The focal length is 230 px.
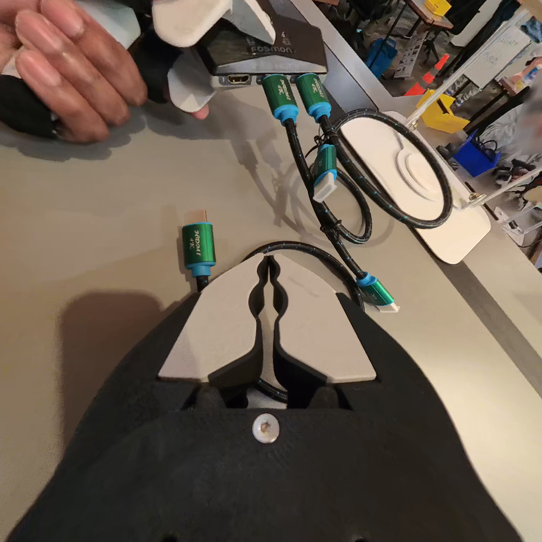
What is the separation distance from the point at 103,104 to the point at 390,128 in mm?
349

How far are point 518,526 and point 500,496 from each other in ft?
0.066

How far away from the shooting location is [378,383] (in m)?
0.063

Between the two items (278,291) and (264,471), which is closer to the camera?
(264,471)

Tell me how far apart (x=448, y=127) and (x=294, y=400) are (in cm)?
201.0

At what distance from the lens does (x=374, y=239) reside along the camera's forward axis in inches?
9.19

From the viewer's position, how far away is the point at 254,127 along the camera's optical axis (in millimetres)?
234

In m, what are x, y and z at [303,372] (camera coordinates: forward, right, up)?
(0.067, 0.009, -0.030)

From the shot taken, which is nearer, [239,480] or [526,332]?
[239,480]

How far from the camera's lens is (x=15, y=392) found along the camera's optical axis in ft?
0.350

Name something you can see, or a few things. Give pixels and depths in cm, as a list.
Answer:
- beige desk (88, 234): 14.3 cm

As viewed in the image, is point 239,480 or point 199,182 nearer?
point 239,480

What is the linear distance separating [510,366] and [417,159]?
26.3 centimetres

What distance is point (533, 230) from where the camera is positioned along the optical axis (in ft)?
4.577

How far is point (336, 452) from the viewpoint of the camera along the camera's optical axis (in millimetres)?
46

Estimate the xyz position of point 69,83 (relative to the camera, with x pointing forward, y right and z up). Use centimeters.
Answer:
(12.3, -10.9, 10.1)

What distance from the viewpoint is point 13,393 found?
10.6cm

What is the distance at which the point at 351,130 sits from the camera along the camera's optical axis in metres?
0.289
